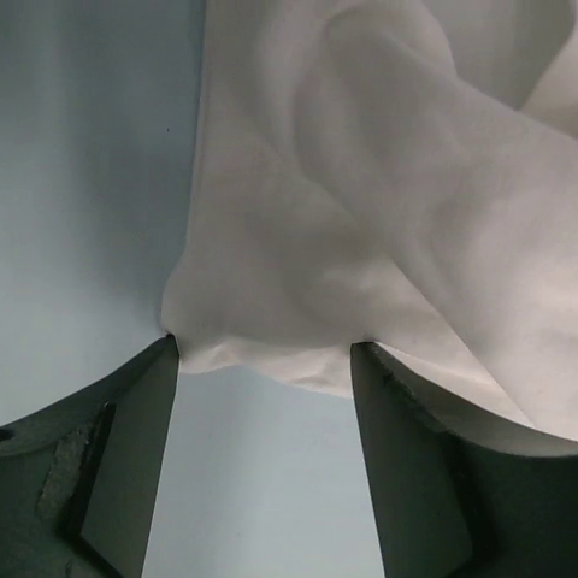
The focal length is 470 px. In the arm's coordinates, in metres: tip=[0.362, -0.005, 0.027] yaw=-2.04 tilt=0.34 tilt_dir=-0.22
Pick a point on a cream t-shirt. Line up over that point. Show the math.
Cream t-shirt: at (384, 205)
Where the gripper would land: (263, 341)
Error right in the picture: about 0.033 m
Error up in the picture: about 0.047 m
Picture right, in the arm's axes = (cos(yaw), sin(yaw)) = (cos(-2.04), sin(-2.04)) = (-0.452, -0.892)
Picture up, in the arm's axes = (-sin(yaw), cos(yaw)) = (0.892, -0.452)
Move = error right * picture right + error up * picture up = 0.033 * (-0.452, -0.892) + 0.047 * (0.892, -0.452) = (0.027, -0.051) m
Goal = tip + move = (0.362, -0.005) + (0.027, -0.051) = (0.389, -0.056) m
Length of the move = sqrt(0.027^2 + (-0.051)^2) = 0.058 m
Lined up to begin with (within 0.02 m)? 0.058 >= 0.02, so no
